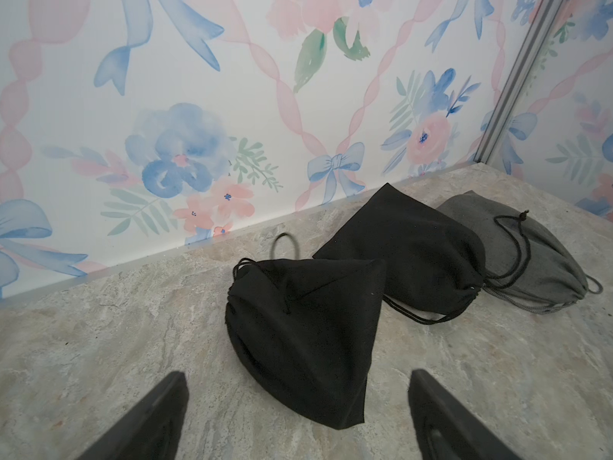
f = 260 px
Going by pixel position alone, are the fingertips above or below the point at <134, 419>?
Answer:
In the frame, the fingertips are above the point at <134, 419>.
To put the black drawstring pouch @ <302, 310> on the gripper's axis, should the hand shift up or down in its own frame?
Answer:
Move down.
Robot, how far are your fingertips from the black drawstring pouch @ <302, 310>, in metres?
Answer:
About 0.189 m straight-line.
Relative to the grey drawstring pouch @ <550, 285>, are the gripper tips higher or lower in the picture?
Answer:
In the picture, the gripper tips appear lower than the grey drawstring pouch @ <550, 285>.
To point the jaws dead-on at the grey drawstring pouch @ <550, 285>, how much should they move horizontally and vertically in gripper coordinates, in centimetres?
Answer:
It's 35.4 cm right and 13.4 cm down in the gripper's frame.
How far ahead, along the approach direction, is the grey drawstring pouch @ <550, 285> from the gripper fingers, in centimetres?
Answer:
Around 22.9 cm to go.
